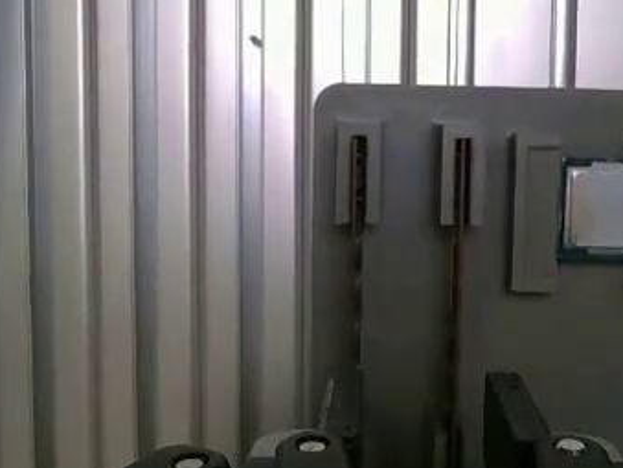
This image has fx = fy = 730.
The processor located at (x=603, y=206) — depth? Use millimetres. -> approx. 255 mm
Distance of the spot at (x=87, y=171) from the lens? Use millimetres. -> approx. 280 mm
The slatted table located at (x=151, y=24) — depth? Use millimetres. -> approx. 273 mm
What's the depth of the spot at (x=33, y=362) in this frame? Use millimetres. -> approx. 289 mm
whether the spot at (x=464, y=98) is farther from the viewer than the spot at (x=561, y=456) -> yes
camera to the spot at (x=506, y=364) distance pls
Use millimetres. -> approx. 275 mm
